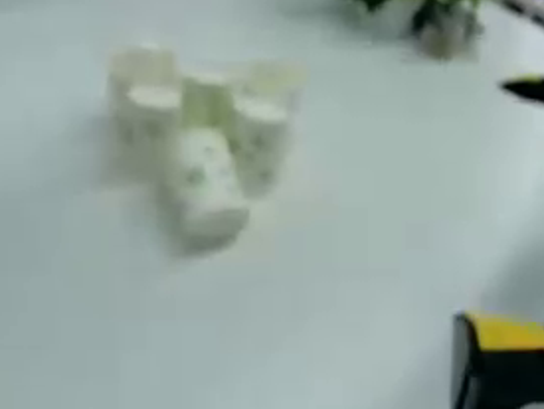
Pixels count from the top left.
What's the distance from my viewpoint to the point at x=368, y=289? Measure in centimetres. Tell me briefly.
Roughly 36.3 cm.

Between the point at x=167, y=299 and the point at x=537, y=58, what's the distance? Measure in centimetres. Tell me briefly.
Close to 135.8 cm.

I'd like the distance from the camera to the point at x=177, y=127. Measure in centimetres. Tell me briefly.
It's 37.6 cm away.

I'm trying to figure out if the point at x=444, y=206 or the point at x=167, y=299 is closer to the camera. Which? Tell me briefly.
The point at x=167, y=299 is closest.

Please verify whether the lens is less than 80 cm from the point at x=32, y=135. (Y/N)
Y

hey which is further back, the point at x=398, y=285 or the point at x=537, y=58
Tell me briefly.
The point at x=537, y=58, by depth.

